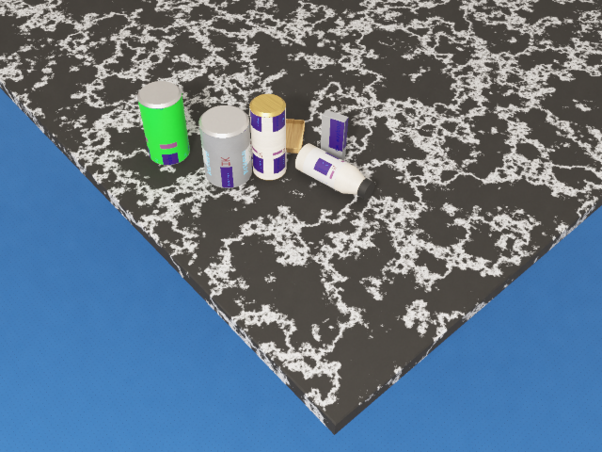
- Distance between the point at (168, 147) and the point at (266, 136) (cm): 16.7
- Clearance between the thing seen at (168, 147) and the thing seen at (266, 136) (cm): 11.0
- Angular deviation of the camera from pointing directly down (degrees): 42
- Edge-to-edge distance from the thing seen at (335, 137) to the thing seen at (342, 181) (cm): 1.4
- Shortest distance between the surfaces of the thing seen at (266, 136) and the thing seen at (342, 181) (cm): 1.5
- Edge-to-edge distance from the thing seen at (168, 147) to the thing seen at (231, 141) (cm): 4.0
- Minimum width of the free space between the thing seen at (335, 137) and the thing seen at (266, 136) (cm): 6.2
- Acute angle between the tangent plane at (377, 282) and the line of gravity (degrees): 90
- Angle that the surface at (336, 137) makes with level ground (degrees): 90
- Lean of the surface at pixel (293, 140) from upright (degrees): 90
